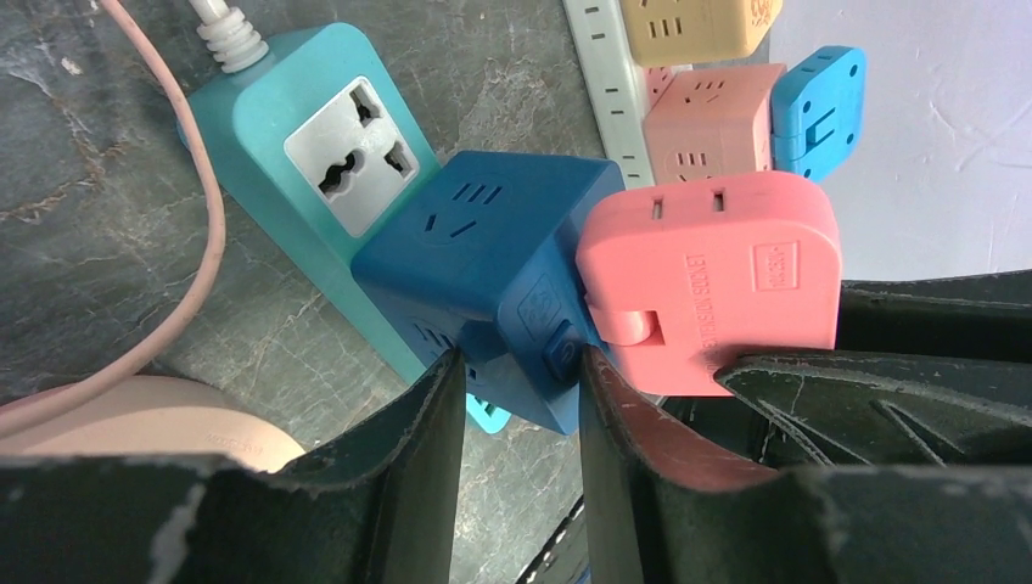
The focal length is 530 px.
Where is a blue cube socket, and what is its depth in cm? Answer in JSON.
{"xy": [467, 276], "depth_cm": 12.5}
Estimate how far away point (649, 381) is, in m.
0.149
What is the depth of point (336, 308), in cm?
18.1
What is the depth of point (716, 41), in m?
0.234
